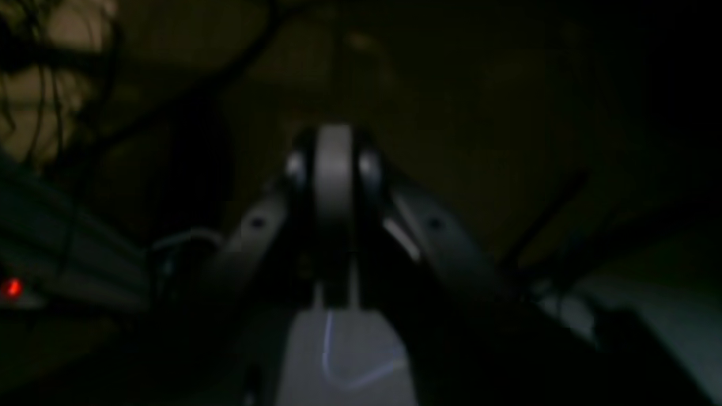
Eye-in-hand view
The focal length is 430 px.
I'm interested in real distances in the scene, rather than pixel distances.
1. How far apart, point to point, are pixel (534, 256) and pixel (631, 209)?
4.9 inches.
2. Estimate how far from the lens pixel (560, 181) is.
18.8 inches.
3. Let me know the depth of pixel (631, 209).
18.7 inches.
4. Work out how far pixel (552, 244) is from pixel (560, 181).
2.8 inches.
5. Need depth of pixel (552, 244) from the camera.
18.0 inches.
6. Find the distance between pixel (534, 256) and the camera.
17.8 inches.
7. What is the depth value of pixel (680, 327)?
17.8 inches.
